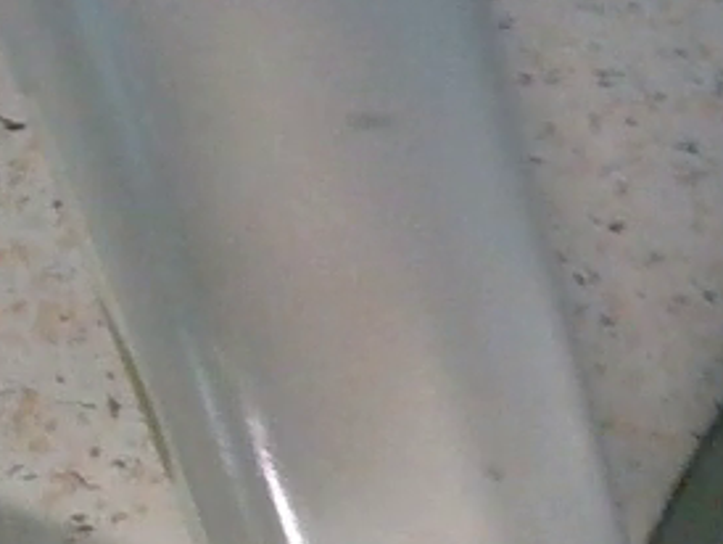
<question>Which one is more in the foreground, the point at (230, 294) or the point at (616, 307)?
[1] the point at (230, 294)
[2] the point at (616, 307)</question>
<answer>[1]</answer>
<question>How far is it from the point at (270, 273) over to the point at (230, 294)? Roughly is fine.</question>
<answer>5mm.</answer>
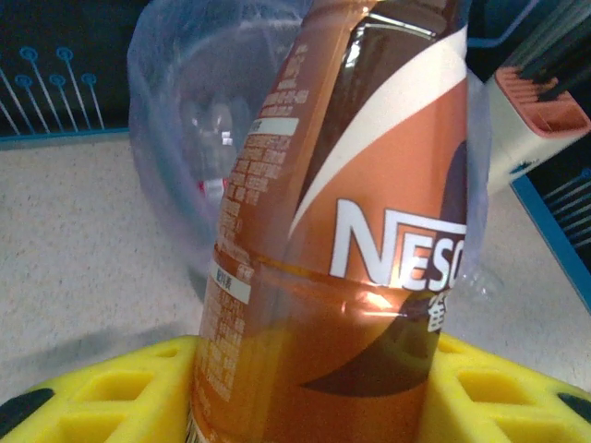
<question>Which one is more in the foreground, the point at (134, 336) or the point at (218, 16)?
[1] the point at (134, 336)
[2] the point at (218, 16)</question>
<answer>[2]</answer>
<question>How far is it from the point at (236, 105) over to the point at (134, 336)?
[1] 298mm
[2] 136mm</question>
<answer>[1]</answer>
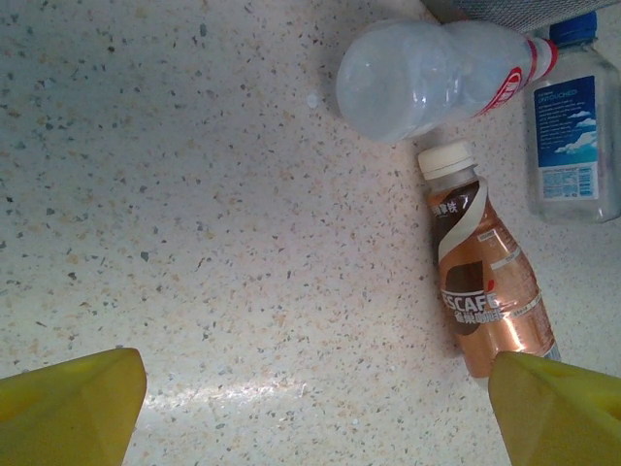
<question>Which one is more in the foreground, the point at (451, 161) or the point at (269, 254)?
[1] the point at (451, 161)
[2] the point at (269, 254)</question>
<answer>[2]</answer>
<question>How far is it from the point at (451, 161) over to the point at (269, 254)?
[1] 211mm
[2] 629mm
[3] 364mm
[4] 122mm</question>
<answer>[4]</answer>
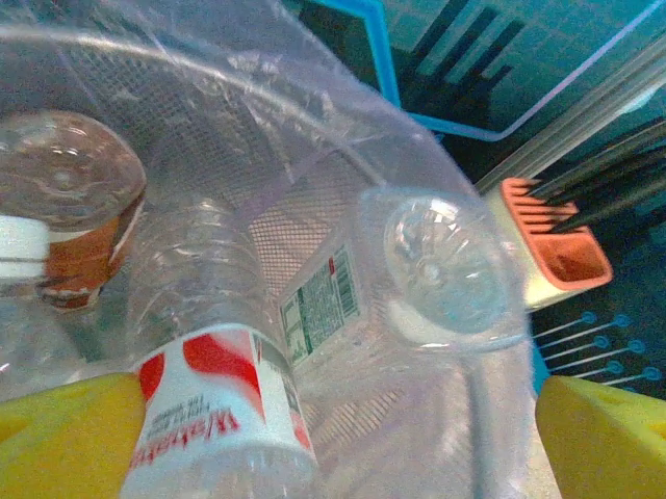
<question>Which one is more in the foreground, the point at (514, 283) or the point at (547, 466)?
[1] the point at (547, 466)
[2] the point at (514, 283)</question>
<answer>[2]</answer>
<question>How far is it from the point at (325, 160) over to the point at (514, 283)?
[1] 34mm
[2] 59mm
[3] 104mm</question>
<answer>[3]</answer>
